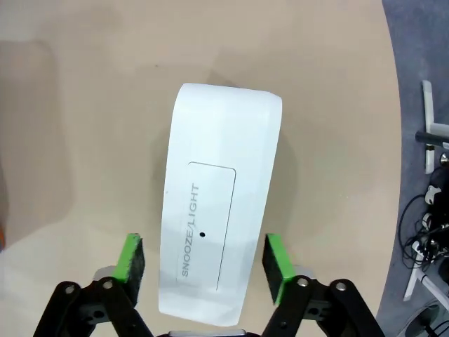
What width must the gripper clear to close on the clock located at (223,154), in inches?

Approximately 1.8 inches.

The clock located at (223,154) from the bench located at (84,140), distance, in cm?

Looks like 13.2 centimeters.

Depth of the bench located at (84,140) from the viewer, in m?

Depth: 0.177 meters.

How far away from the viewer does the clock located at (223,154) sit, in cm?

10.7 centimeters, roughly.

